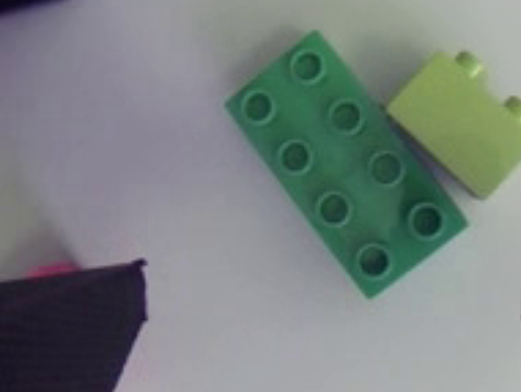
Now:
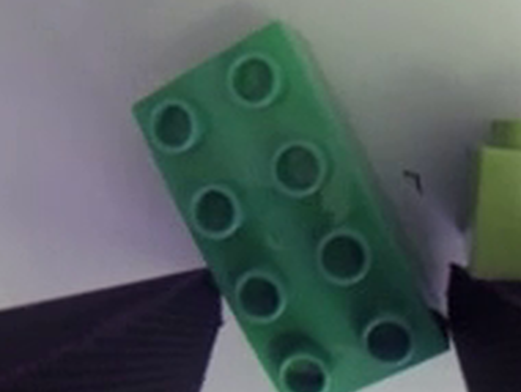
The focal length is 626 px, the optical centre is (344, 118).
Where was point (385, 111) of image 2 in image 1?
[366, 74]
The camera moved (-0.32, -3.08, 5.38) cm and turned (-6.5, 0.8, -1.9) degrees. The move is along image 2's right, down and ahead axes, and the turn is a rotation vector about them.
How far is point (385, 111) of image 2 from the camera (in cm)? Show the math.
Same point in image 1: (366, 74)
Lens distortion: small
Without the rotation = (366, 74) rotated by (6.5, -0.8, 1.9) degrees = (360, 2)
Parallax in y = 2 - 111 = -109 px
Pixels from centre = 2 - 118 = -116 px
Depth = (focal length × move down - pixels from centre × move ahead) / parallax = (626 × (-3.08) - (-116) × 5.38) / (-109) = (-1928.08 - (-624.08)) / (-109) = -1304 / (-109) = 12.0 cm
